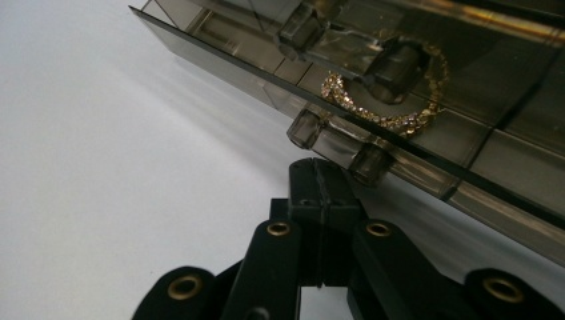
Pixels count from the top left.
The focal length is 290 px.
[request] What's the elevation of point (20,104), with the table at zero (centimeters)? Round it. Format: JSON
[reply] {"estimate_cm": 0}
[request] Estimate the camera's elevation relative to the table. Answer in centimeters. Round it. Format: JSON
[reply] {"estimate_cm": 11}
